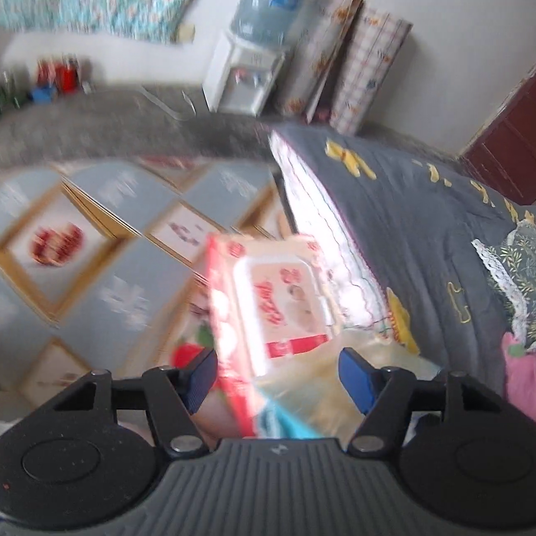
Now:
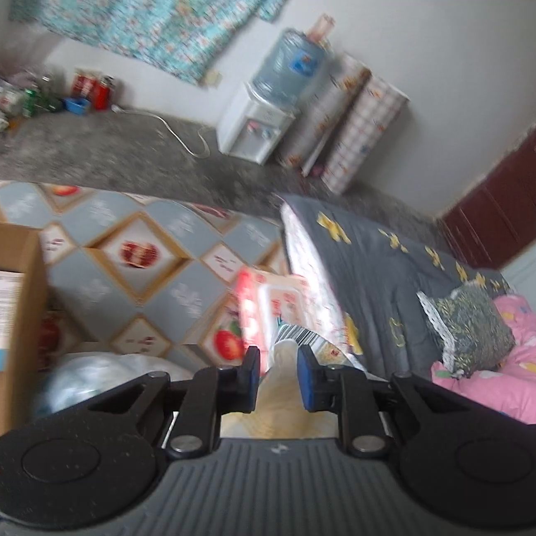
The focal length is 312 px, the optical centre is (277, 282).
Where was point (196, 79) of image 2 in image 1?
[168, 38]
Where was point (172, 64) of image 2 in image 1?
[137, 28]
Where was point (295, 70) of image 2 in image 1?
[275, 4]
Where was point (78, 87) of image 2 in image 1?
[43, 76]
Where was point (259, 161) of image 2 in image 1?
[254, 112]
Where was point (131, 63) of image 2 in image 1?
[94, 39]
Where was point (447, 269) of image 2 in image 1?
[497, 206]
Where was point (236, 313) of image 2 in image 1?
[206, 311]
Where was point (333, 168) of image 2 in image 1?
[340, 109]
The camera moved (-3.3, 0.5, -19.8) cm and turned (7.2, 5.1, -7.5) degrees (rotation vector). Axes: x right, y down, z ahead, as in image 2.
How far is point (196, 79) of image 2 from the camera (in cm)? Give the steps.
Same point in image 1: (168, 38)
Lens distortion: too large to triangulate
Estimated depth: about 134.5 cm
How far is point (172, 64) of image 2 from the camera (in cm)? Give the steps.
Same point in image 1: (137, 28)
Lens distortion: too large to triangulate
Estimated depth: about 123.4 cm
